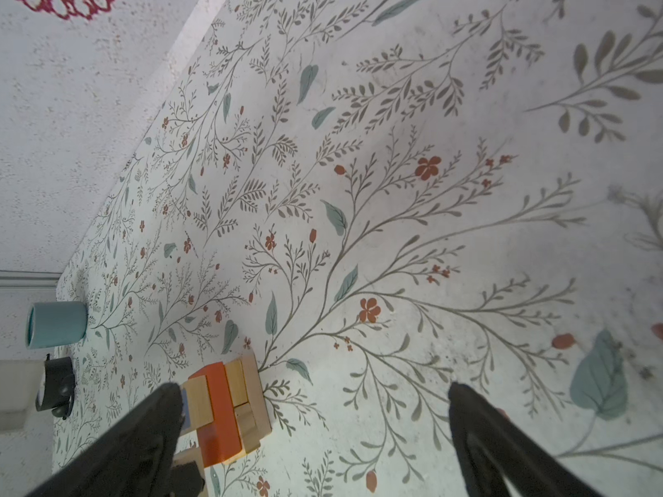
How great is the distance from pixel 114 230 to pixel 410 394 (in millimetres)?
537

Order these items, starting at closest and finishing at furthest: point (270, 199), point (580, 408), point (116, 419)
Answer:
point (580, 408)
point (270, 199)
point (116, 419)

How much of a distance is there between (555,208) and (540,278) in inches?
1.24

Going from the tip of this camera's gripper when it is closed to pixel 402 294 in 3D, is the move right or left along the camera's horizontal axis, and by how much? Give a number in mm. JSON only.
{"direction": "right", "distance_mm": 49}

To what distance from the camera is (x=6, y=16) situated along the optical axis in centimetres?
29.9

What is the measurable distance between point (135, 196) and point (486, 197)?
0.488 m

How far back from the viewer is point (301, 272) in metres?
0.219

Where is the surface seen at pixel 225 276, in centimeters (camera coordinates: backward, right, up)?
(-27.4, -10.7, -2.6)

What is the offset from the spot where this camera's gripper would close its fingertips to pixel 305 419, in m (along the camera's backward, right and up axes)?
(-0.109, -0.013, -0.068)

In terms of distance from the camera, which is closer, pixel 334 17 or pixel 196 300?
pixel 334 17

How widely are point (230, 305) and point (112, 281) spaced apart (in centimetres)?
32.8

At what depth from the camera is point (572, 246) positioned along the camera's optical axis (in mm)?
131

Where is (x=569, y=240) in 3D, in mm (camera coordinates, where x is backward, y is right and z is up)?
(-131, 107, 4)

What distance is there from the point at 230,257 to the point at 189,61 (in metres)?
0.278

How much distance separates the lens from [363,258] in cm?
18.9

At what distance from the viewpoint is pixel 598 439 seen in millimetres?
121

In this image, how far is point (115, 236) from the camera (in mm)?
463

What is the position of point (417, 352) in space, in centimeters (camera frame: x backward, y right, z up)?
(-16.4, 4.9, -5.5)

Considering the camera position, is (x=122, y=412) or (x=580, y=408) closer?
(x=580, y=408)

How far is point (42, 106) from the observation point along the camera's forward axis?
0.387 meters

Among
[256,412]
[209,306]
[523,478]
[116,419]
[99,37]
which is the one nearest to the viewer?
[523,478]

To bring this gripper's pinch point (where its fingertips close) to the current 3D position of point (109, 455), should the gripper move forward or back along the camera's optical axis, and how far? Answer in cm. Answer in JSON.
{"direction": "back", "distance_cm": 3.4}

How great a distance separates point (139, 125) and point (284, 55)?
1.173 ft

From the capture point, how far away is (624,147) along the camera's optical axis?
124mm

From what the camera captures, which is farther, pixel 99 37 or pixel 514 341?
pixel 99 37

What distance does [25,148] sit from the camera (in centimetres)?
42.6

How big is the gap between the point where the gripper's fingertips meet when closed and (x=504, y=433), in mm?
55
